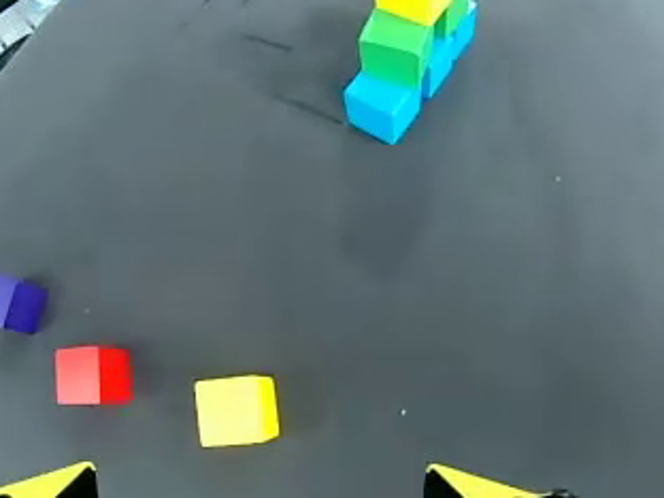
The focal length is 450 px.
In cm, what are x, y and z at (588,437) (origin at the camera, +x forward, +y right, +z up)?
(18.6, 13.5, -8.8)

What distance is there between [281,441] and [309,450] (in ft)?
0.047

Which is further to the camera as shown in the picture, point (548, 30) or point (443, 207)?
point (548, 30)

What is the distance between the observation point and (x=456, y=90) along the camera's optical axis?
0.251 m

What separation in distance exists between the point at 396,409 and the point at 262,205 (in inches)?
5.03

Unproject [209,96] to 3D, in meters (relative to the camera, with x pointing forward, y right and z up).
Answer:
(0.270, -0.075, 0.100)

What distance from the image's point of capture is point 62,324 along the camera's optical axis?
23.6 cm

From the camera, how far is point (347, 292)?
8.76 inches

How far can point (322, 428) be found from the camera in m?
0.204

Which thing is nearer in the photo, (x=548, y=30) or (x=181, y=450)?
(x=181, y=450)

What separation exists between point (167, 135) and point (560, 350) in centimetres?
25.8

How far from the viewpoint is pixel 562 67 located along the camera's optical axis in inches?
9.85

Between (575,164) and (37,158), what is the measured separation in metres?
0.360

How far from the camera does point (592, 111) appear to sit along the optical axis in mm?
239

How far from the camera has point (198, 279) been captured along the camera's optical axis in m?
0.234

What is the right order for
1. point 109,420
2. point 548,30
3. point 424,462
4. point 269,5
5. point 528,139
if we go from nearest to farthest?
point 424,462
point 109,420
point 528,139
point 548,30
point 269,5

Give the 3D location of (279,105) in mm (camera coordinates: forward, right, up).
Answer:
(261, -29, 88)

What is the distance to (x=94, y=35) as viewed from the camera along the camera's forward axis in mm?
310

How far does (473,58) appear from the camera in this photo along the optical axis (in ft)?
0.844

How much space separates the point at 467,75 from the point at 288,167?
0.410 feet

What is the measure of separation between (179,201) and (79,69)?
0.560ft

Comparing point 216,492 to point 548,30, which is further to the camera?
point 548,30

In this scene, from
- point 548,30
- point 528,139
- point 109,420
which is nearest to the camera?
point 109,420
